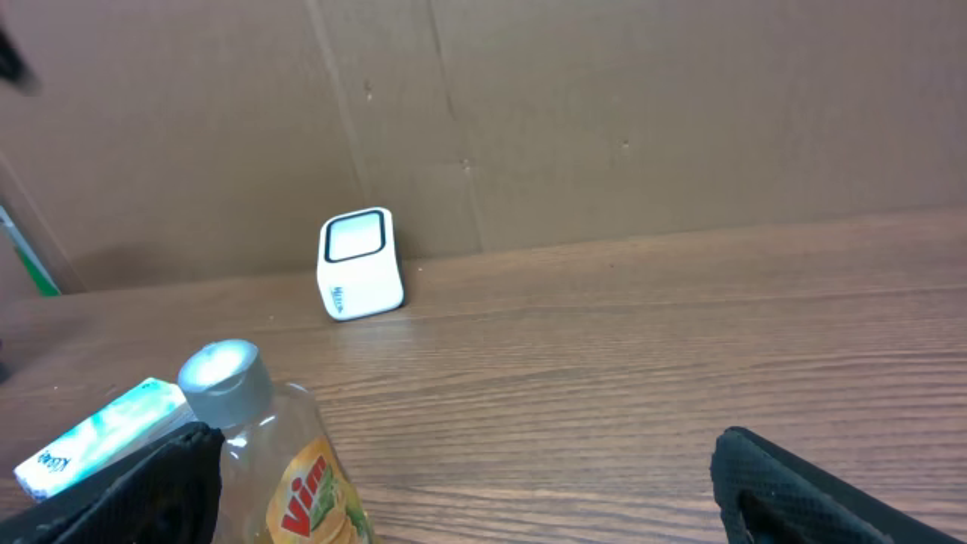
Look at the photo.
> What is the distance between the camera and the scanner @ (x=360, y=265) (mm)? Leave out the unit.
538
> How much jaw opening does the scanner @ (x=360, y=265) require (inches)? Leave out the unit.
3.7
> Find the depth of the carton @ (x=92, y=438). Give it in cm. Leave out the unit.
25.4
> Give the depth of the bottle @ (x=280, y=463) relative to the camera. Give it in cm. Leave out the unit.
20.5
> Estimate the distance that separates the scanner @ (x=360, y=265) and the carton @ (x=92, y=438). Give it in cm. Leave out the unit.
30.8
